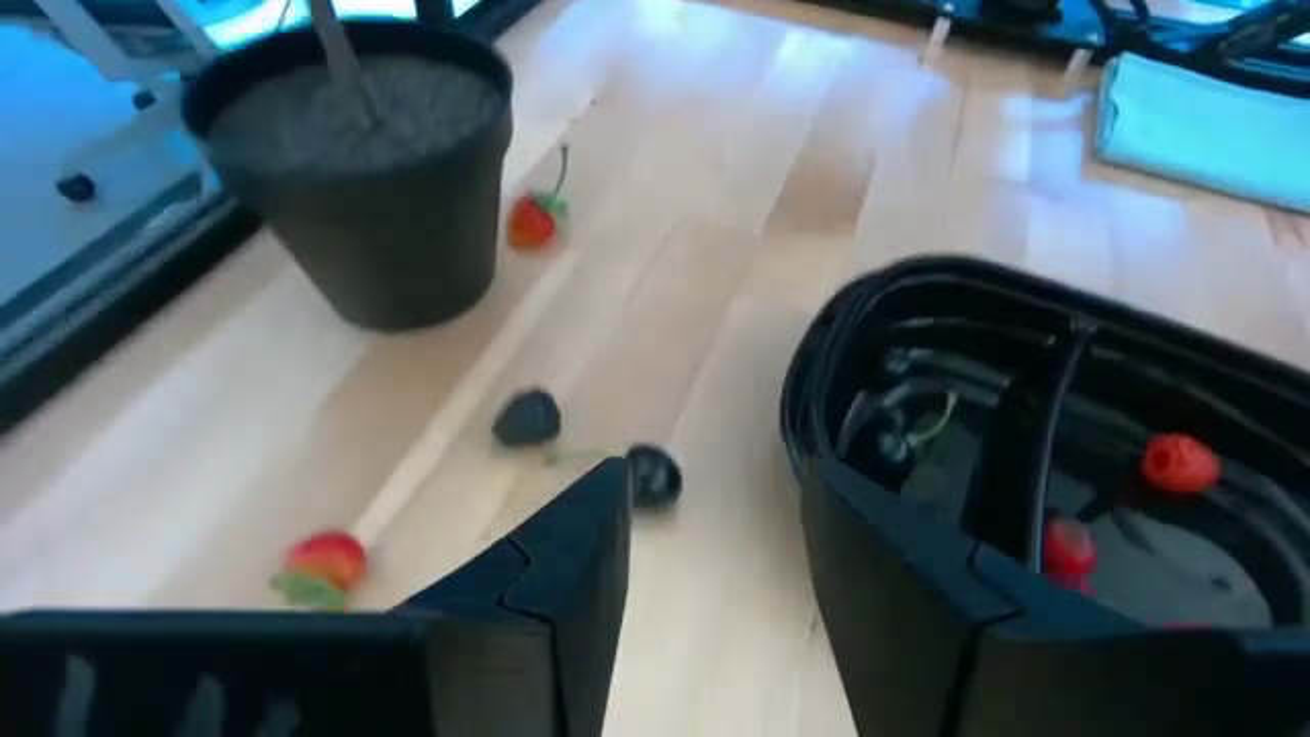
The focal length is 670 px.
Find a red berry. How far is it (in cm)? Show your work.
Pixel: (1180, 463)
Edge pixels: (1180, 435), (1180, 494)
Apparent size = 494 − 435 = 59 px
True size ≈ 2.4 cm
Depth = focal length × true size ÷ apparent size = 670 × 2.4 ÷ 59 = 27.3 cm
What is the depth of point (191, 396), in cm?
27.4
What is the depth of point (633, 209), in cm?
36.8
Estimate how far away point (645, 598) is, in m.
0.234
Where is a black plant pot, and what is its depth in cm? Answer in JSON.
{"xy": [383, 232], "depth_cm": 24.5}
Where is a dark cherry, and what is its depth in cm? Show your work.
Pixel: (525, 428)
Edge pixels: (496, 418), (559, 418)
Apparent size = 559 − 496 = 63 px
True size ≈ 2.5 cm
Depth = focal length × true size ÷ apparent size = 670 × 2.5 ÷ 63 = 26.6 cm
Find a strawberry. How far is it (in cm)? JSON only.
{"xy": [539, 211], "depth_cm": 34.0}
